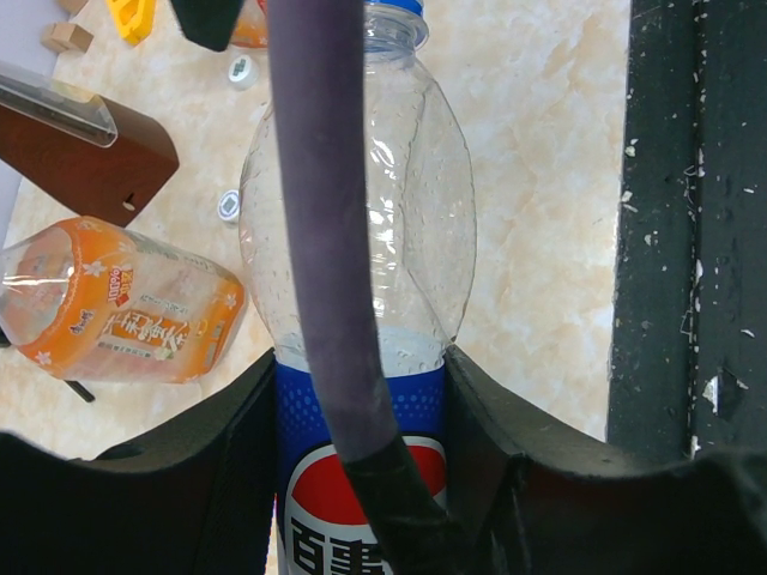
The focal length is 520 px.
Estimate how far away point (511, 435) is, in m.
0.081
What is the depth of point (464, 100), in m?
0.377
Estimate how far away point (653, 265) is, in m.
0.297
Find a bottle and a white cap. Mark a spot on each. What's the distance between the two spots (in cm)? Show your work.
Bottle: pixel (115, 308), depth: about 32.7 cm
White cap: pixel (242, 72), depth: about 49.0 cm
Difference across the image: about 22.2 cm
Depth difference = 49.0 - 32.7 = 16.3 cm
Distance = sqrt(difference across the image^2 + depth difference^2) = sqrt(22.2^2 + 16.3^2) = 27.5 cm
